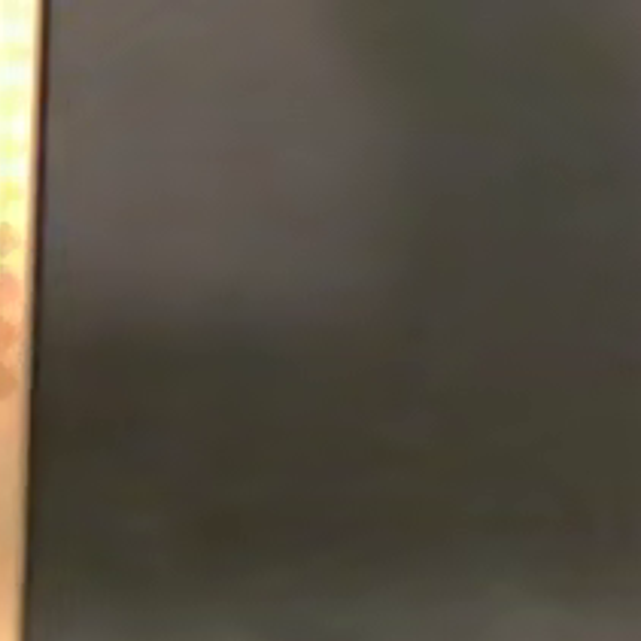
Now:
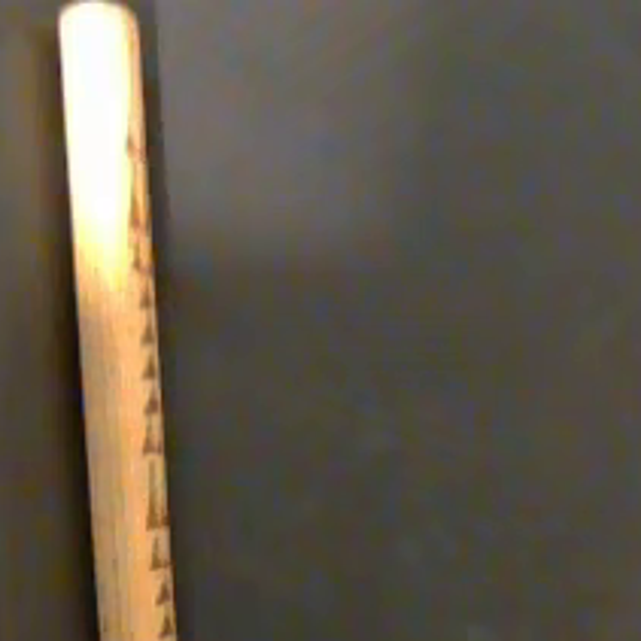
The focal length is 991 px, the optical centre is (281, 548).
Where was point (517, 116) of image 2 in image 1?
[302, 371]
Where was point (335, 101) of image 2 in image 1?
[185, 348]
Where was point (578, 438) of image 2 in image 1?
[327, 584]
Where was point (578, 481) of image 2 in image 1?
[325, 612]
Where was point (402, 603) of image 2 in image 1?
out of view
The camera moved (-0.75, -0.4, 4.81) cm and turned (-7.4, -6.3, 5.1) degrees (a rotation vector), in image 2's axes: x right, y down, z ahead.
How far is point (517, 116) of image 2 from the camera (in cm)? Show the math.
Same point in image 1: (302, 371)
Lens distortion: small
Without the rotation = (302, 371) rotated by (7.4, 6.3, -5.1) degrees = (392, 227)
Shift in x = 392 - 517 = -125 px
Pixels from centre = 392 - 281 = 111 px
Depth = (focal length * move right - pixels from centre * move ahead) / shift = (991 * (-0.75) - 111 * 4.81) / (-125) = (-743.25 - 533.91) / (-125) = -1277.16 / (-125) = 10.2 cm
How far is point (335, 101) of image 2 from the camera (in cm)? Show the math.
Same point in image 1: (185, 348)
Lens distortion: small
Without the rotation = (185, 348) rotated by (7.4, 6.3, -5.1) degrees = (269, 217)
Shift in y = 217 - 101 = 116 px
Pixels from centre = 217 - 548 = -331 px
Depth = (focal length * move down - pixels from centre * move ahead) / shift = (991 * (-0.4) - (-331) * 4.81) / 116 = (-396.4 - (-1592.11)) / 116 = 1195.71 / 116 = 10.3 cm
